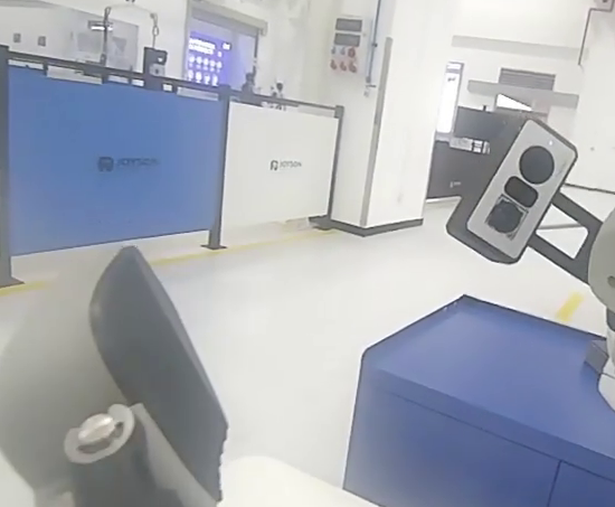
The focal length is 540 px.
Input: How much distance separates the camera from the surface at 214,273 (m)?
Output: 3.60 m
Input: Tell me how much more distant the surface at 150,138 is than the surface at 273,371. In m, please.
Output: 1.19 m
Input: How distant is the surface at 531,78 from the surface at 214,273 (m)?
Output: 5.49 m
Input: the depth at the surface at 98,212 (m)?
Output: 3.49 m
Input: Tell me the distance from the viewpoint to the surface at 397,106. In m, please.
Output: 4.53 m
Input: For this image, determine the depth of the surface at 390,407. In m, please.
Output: 0.76 m
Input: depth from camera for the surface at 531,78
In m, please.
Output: 6.89 m
